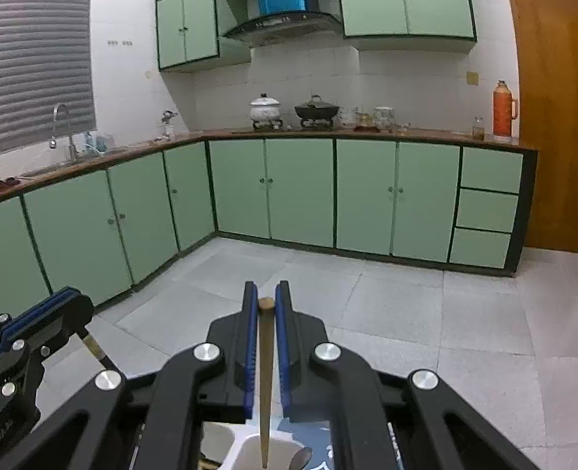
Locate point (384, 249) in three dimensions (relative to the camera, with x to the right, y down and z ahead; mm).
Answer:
(587, 91, 1886)

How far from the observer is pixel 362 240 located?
6.310 ft

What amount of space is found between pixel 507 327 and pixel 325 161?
137.8 centimetres

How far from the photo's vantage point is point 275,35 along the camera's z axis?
6.282ft

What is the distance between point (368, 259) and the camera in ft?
6.42

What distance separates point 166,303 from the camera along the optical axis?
159.5 cm

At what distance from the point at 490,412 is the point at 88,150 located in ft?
8.46

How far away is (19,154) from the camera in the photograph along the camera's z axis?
1314 millimetres

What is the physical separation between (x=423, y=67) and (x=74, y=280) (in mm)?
2485

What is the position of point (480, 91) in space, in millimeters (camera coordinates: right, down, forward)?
(1325, -940, 1690)

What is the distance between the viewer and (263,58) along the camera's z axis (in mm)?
2235

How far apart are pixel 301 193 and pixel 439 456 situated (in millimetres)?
1959

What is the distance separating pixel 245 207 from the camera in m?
2.21

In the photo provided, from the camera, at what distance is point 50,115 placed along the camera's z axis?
1454 millimetres

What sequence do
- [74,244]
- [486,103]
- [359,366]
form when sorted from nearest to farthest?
[359,366], [74,244], [486,103]

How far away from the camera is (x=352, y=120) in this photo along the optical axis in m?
1.79

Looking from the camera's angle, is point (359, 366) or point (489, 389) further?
point (489, 389)

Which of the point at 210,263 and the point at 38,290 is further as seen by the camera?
the point at 210,263

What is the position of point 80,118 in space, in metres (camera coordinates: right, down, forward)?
(-1.389, -0.765, 1.662)

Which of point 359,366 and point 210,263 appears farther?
point 210,263

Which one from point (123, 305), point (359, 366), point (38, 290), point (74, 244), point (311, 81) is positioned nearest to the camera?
point (359, 366)

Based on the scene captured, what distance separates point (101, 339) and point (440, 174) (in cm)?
194.6

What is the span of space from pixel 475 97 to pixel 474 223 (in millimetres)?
894
